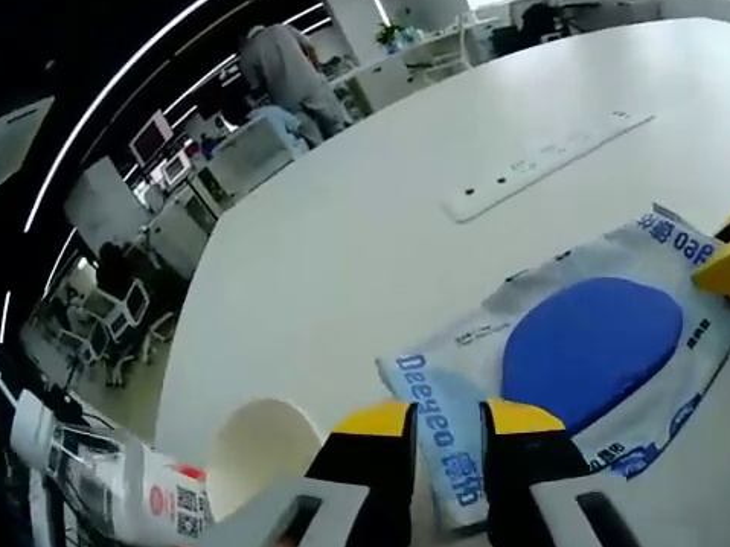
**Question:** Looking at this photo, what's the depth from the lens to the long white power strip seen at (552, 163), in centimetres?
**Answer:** 26.9cm

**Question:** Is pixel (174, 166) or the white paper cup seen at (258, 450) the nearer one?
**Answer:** The white paper cup seen at (258, 450)

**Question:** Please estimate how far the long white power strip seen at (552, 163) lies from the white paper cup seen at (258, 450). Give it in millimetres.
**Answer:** 335mm

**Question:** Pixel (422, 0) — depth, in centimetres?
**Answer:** 363.8cm

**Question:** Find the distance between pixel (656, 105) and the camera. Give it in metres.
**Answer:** 0.243m

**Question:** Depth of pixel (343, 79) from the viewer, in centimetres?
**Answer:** 255.6cm

